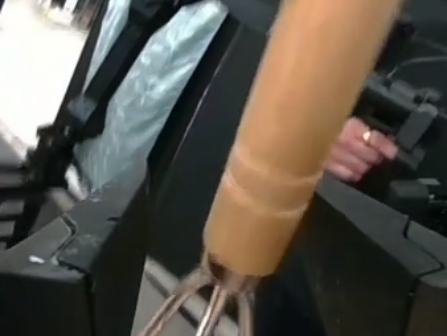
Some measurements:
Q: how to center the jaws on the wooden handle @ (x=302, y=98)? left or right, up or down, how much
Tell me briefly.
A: Just 1.0 cm right and 3.4 cm up.
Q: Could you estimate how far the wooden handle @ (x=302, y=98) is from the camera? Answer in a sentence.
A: Its depth is about 7.0 cm.
